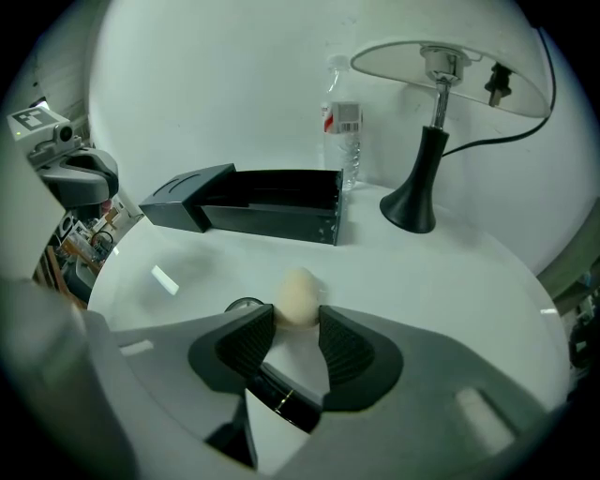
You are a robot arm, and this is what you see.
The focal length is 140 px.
pixel [402, 275] depth	13.7 cm
sensor-to-beige egg-shaped makeup sponge at pixel [298, 297] distance	11.9 cm
pixel [306, 292] vs pixel [226, 208] farther	pixel [226, 208]
pixel [408, 145] camera depth	19.5 cm
pixel [194, 178] camera distance	25.9 cm
sensor-to-pixel [367, 262] distance	15.6 cm
distance from camera to pixel [395, 175]	24.5 cm
